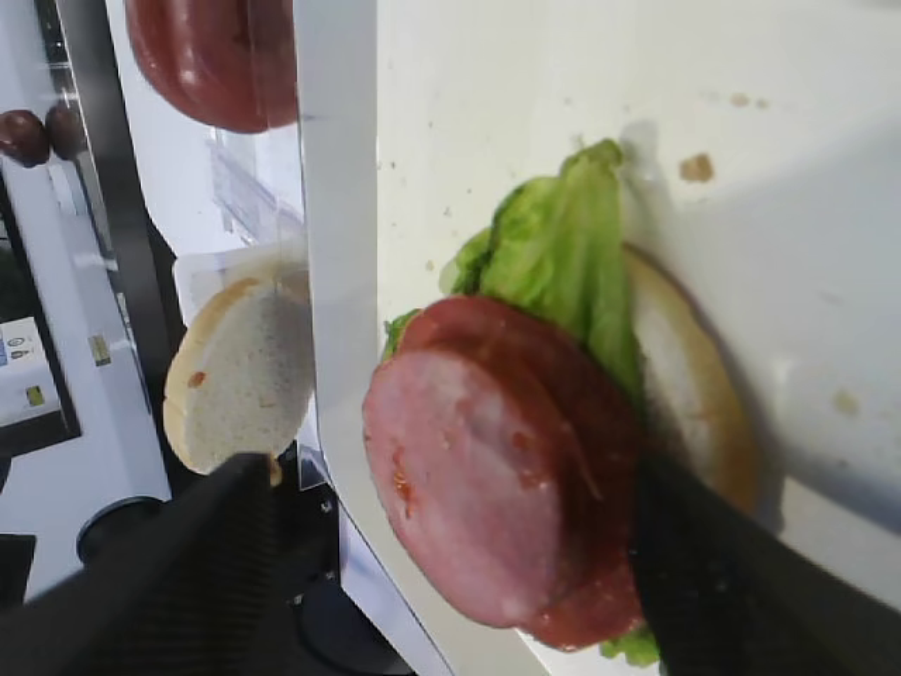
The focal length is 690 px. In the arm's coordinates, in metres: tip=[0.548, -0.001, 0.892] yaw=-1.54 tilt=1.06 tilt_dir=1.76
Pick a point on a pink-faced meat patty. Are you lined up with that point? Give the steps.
Pink-faced meat patty: at (470, 493)
Going straight down, the gripper lands at: (523, 478)
Offset right in the image ≈ -0.011 m
Offset up in the image ≈ -0.012 m
Image right, in the arm's axes = (cos(yaw), sin(yaw)) = (cos(-1.54), sin(-1.54)) = (0.031, -1.000)
Image up, in the arm's axes = (-sin(yaw), cos(yaw)) = (1.000, 0.031)
Move = offset right · image right + offset up · image up = -0.011 · (0.031, -1.000) + (-0.012) · (1.000, 0.031) = (-0.012, 0.011) m
Target = tip + move = (0.548, -0.001) + (-0.012, 0.011) = (0.536, 0.010) m
Distance to move = √((-0.012)² + 0.011²) = 0.016 m
Lined up (within 0.02 m)? 0.016 < 0.02, so yes
